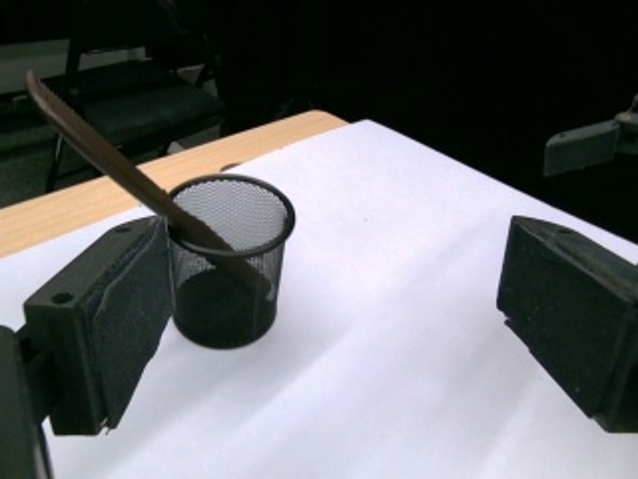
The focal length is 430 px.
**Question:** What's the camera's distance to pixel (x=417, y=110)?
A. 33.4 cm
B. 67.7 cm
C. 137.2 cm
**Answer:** C.

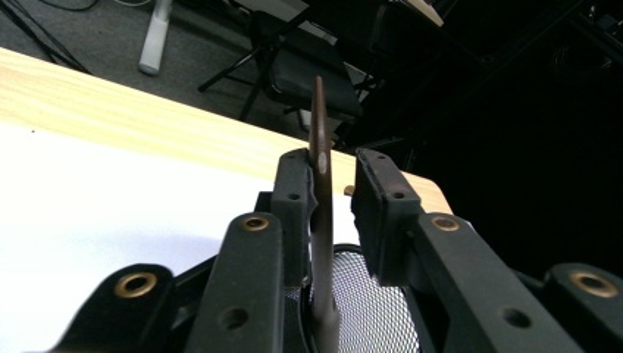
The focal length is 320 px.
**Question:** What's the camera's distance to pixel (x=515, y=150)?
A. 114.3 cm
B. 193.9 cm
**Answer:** A.

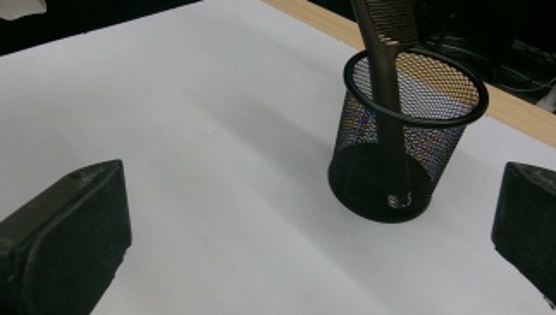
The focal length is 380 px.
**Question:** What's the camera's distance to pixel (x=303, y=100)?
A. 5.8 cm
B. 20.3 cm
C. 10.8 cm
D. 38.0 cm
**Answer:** D.

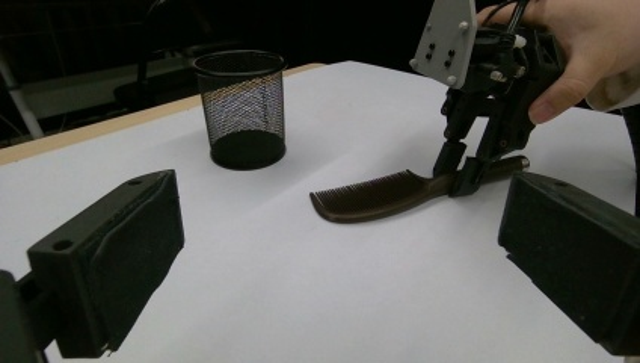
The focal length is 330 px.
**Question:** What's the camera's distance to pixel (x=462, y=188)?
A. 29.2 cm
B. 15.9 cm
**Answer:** A.

